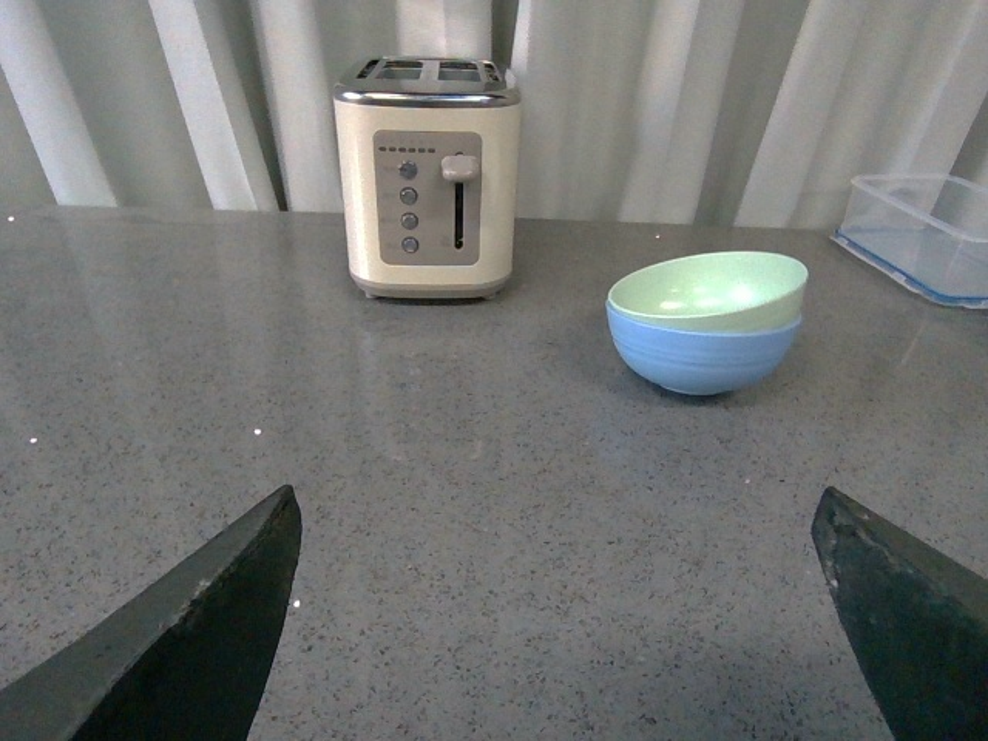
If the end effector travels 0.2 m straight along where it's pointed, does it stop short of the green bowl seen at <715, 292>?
yes
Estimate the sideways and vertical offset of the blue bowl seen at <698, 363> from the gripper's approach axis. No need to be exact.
right by 0.12 m, down by 0.12 m
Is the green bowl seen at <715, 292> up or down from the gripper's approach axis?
down
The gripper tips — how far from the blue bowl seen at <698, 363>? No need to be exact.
0.32 m
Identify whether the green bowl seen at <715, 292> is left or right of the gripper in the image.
right
